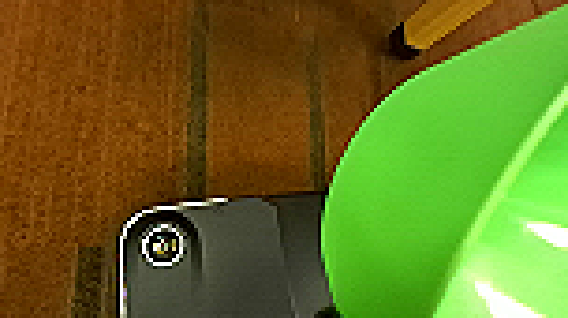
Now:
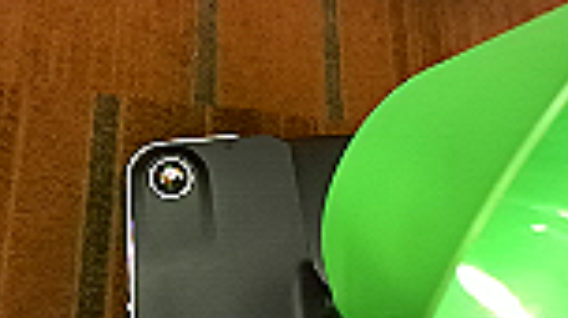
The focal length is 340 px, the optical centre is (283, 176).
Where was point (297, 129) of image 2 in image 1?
[276, 171]
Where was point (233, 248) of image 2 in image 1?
[222, 311]
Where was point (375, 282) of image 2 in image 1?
on the gripper
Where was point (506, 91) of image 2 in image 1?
on the gripper
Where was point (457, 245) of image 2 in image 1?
on the gripper
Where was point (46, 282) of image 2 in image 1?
out of view
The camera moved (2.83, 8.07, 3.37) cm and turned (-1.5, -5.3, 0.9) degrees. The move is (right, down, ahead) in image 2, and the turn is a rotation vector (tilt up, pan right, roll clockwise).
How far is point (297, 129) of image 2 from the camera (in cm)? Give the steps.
In image 1: (276, 171)
Lens distortion: small
Corrected for the turn = (276, 171) rotated by (1.5, 5.3, -0.9) degrees = (307, 162)
Parallax in y = 162 - 129 = 33 px
Pixels from centre = 162 - 176 = -14 px
Depth = (focal length × move down - pixels from centre × move ahead) / parallax = (340 × 8.07 - (-14) × 3.37) / 33 = (2743.8 - (-47.18)) / 33 = 2790.98 / 33 = 84.6 cm
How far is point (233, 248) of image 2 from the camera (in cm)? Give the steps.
In image 1: (222, 311)
Lens distortion: small
Corrected for the turn = (222, 311) rotated by (1.5, 5.3, -0.9) degrees = (256, 300)
Parallax in y = 300 - 248 = 52 px
Pixels from centre = 300 - 176 = 124 px
Depth = (focal length × move down - pixels from centre × move ahead) / parallax = (340 × 8.07 - 124 × 3.37) / 52 = (2743.8 - 417.88) / 52 = 2325.92 / 52 = 44.7 cm
